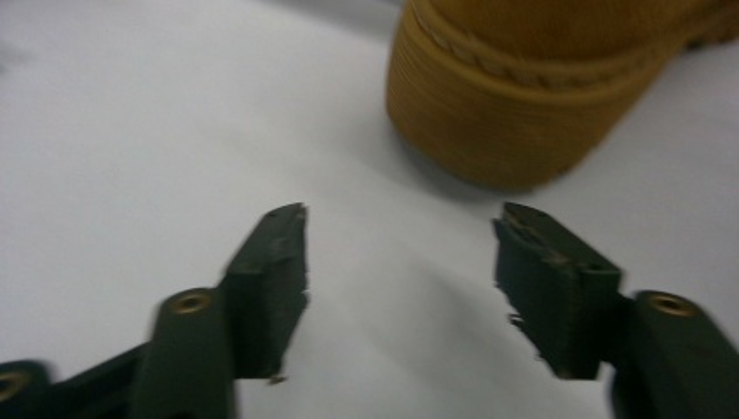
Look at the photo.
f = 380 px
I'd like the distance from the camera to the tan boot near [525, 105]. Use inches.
~4.3 inches
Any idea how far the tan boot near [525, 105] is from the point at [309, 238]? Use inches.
~3.3 inches
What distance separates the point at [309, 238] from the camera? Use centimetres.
~13.8 centimetres
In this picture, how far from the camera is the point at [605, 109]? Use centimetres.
~11.4 centimetres
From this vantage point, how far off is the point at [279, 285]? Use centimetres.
~7.3 centimetres
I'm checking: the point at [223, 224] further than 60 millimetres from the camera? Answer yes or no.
Yes
